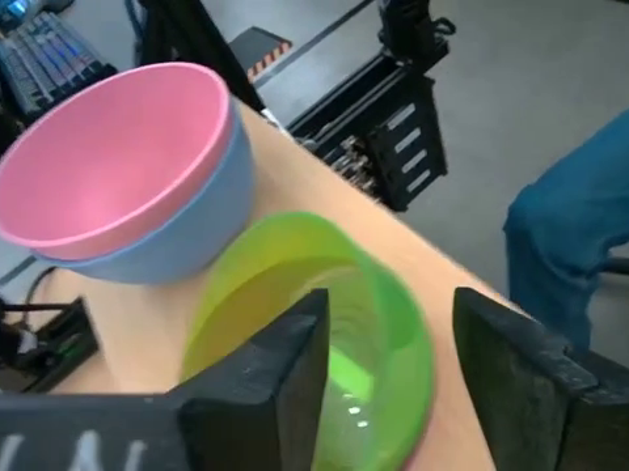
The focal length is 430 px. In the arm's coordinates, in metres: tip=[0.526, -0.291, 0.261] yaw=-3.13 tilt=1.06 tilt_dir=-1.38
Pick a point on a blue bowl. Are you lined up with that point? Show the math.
Blue bowl: at (184, 223)
Where the gripper would land if it went straight down: (451, 424)
Offset right in the picture ≈ -0.123 m
Offset up in the picture ≈ 0.099 m
Picture right, in the arm's axes = (cos(yaw), sin(yaw)) = (cos(-3.13), sin(-3.13)) = (-1.000, -0.012)
Picture up, in the arm's axes = (-sin(yaw), cos(yaw)) = (0.012, -1.000)
Move = offset right * picture right + offset up * picture up = -0.123 * (-1.000, -0.012) + 0.099 * (0.012, -1.000) = (0.124, -0.098) m
New position = tip + move = (0.526, -0.291) + (0.124, -0.098) = (0.650, -0.389) m
Distance to move = sqrt(0.124^2 + (-0.098)^2) = 0.158 m
Lined up (within 0.02 m)? 0.158 >= 0.02, so no
